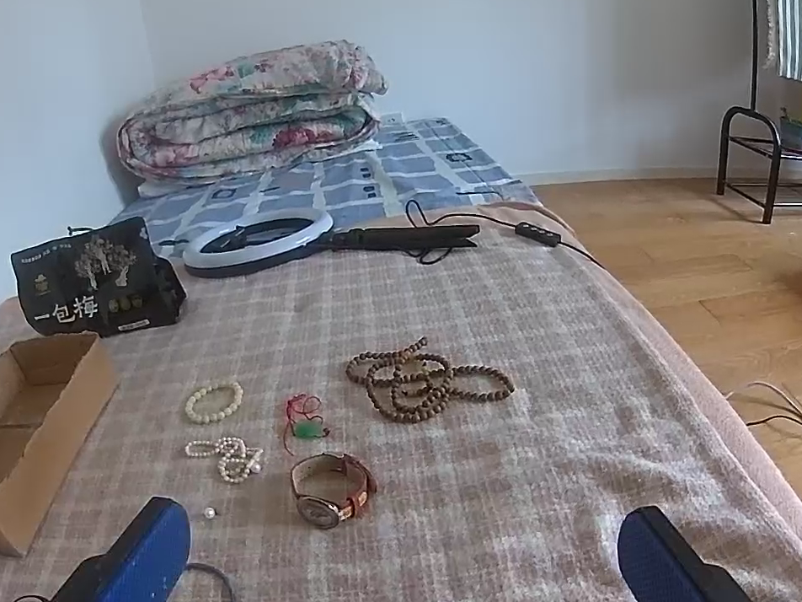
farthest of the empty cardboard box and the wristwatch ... the empty cardboard box
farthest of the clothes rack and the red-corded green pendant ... the clothes rack
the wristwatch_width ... 6 centimetres
